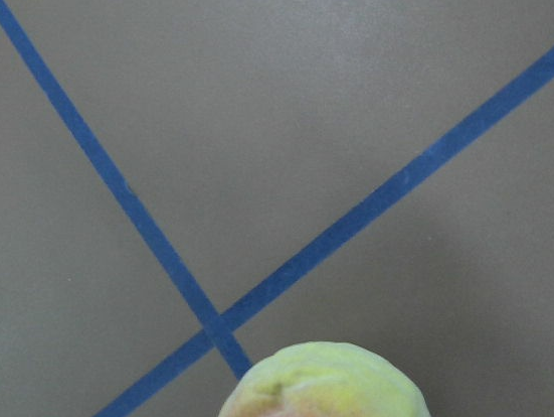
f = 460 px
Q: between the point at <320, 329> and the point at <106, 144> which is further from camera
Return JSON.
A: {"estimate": "point at <106, 144>"}
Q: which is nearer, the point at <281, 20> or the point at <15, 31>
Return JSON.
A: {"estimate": "point at <281, 20>"}
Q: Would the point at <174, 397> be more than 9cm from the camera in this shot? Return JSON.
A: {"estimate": true}
